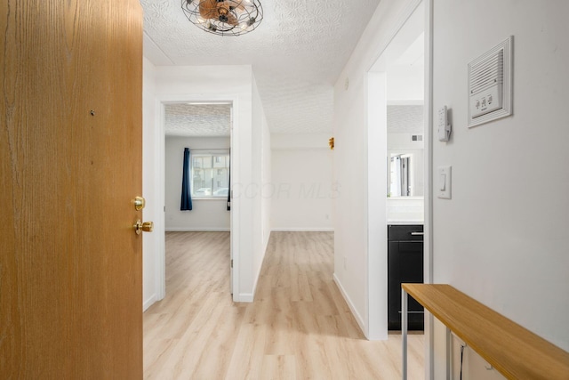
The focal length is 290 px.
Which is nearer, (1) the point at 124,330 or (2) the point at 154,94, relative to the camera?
(1) the point at 124,330

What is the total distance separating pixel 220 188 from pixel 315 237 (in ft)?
9.24

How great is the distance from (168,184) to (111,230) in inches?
267

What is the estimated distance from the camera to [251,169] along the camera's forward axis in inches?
113

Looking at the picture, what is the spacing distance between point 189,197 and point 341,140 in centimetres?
514

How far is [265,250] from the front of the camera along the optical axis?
4980 mm

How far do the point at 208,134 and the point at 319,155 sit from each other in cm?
277

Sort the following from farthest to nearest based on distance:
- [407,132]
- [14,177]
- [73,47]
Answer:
[407,132] > [73,47] > [14,177]

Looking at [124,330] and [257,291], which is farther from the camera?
[257,291]

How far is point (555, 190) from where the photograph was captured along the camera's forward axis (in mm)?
664

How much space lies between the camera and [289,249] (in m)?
5.15

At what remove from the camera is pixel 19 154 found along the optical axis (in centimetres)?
58

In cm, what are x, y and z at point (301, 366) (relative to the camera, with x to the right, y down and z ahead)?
(11, 111, 180)

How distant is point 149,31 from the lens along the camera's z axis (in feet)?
7.29

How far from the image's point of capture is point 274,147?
6.79m

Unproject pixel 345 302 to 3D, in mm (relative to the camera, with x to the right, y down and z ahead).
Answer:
(598, 1099, 2801)

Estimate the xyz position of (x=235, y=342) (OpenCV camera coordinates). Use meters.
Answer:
(-0.36, 1.10, 2.07)

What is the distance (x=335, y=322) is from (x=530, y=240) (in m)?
1.92

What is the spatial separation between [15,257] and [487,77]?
129 cm

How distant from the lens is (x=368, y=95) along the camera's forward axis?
2129 mm

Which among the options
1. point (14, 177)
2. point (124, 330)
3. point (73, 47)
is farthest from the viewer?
point (124, 330)

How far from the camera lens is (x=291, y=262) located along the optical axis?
4309mm

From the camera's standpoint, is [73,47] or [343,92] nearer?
[73,47]
